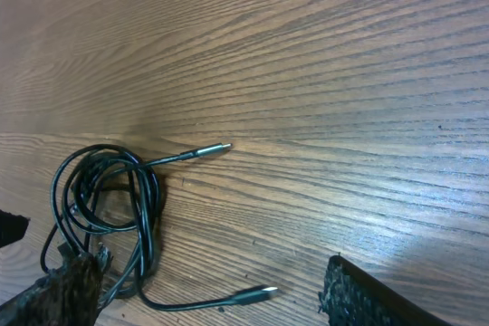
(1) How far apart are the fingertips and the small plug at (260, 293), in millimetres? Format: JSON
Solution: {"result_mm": 126}
